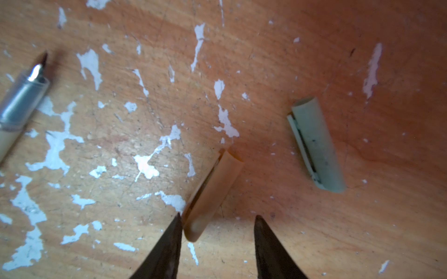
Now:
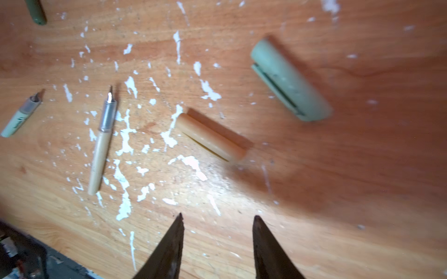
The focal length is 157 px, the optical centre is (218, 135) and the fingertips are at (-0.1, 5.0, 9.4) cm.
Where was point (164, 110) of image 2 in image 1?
[149, 126]
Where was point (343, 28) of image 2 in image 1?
[368, 114]
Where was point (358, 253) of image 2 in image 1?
out of view
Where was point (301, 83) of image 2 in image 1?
[334, 157]
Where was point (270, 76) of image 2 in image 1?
[304, 137]
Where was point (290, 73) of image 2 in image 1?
[328, 144]
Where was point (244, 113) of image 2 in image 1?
[260, 161]
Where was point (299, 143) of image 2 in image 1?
[302, 203]
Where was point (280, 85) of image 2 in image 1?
[312, 150]
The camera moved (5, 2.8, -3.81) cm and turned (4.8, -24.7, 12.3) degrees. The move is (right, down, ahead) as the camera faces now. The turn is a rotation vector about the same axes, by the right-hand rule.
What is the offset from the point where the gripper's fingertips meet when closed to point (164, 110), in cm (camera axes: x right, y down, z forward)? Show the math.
Match in image 1: (149, 126)
Lens distortion: small
Without the rotation = (149, 126) rotated by (-4.8, 24.7, -12.3) degrees = (221, 146)
Parallax in x = 221 - 164 = 57 px
Pixels from centre = 221 - 218 = 3 px
Depth = (focal length * move right - pixels from centre * move ahead) / parallax = (157 * 5 - 3 * (-3.81)) / 57 = (785 - (-11.43)) / 57 = 796.43 / 57 = 14.0 cm
Right of the camera: about -4.8 cm
Down from the camera: about -2.0 cm
Offset = (right, down, depth) - fingertips = (-4.8, -2.0, 14.0) - (-0.1, 5.0, 9.4) = (-4.7, -7.0, 4.6) cm
Would closing now pinch that exact spot? no
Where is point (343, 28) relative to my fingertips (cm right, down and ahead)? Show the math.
Match in image 1: (368, 114)
Lens distortion: small
Without the rotation = (368, 114) rotated by (-4.8, 24.7, -12.3) degrees = (583, 44)
Parallax in x = 583 - 343 = 240 px
Pixels from centre = 583 - 218 = 365 px
Depth = (focal length * move right - pixels from centre * move ahead) / parallax = (157 * 5 - 365 * (-3.81)) / 240 = (785 - (-1390.65)) / 240 = 2175.65 / 240 = 9.1 cm
Right of the camera: about 7.3 cm
Down from the camera: about -5.8 cm
Offset = (right, down, depth) - fingertips = (7.3, -5.8, 9.1) - (-0.1, 5.0, 9.4) = (7.4, -10.8, -0.3) cm
Would closing now pinch that exact spot? no
